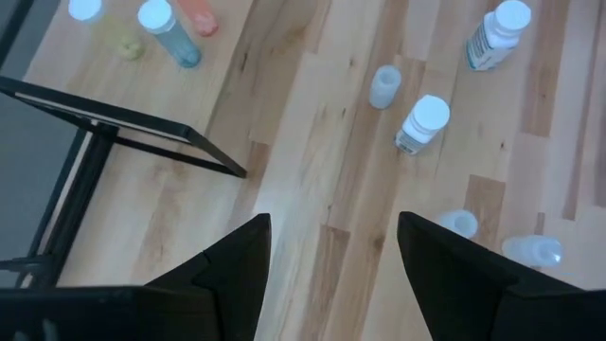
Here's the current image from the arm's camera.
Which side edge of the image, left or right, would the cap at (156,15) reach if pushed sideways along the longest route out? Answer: Right
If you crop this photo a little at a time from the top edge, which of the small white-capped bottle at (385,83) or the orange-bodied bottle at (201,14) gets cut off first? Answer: The orange-bodied bottle
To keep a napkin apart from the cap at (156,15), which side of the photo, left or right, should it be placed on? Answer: Right
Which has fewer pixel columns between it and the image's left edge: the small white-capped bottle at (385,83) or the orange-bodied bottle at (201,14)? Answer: The orange-bodied bottle
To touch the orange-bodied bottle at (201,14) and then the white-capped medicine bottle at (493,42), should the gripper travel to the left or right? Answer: Right
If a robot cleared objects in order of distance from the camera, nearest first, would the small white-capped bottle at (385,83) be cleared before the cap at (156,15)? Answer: No
